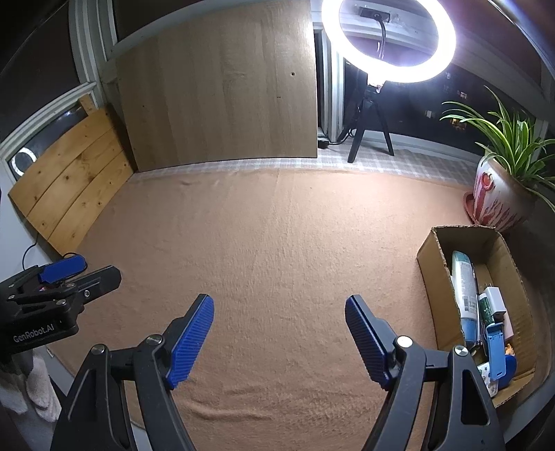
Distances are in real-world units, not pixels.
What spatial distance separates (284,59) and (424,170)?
0.428 m

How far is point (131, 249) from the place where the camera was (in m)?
0.352

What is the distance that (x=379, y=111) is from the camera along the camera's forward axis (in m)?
0.396

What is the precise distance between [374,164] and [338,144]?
0.126 m

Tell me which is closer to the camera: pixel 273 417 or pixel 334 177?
pixel 273 417

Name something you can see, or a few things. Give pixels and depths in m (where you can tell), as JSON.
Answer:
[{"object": "white charger plug", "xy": [496, 298]}, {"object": "white-and-teal tube", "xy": [463, 284]}, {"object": "open cardboard box", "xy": [437, 264], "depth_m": 0.217}, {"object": "light blue phone stand", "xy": [494, 350]}, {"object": "tan cloth", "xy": [278, 243], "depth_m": 0.328}, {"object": "potted spider plant", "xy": [503, 194]}]

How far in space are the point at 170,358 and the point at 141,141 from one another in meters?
0.661

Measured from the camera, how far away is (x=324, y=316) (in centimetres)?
24.8

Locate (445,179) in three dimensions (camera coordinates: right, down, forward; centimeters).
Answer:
(42.4, -15.5, 40.5)

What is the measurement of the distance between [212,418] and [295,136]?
54.0 cm

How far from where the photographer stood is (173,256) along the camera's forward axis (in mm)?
330

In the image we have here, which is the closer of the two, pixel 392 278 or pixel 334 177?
pixel 392 278

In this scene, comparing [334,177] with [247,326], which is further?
[334,177]

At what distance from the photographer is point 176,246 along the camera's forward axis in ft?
1.130

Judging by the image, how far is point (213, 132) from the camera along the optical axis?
46.6 centimetres

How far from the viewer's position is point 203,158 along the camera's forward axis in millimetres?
517

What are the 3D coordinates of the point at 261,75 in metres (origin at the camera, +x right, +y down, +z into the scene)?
(-0.038, -0.363, 0.366)

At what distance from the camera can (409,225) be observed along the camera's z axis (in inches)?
12.75
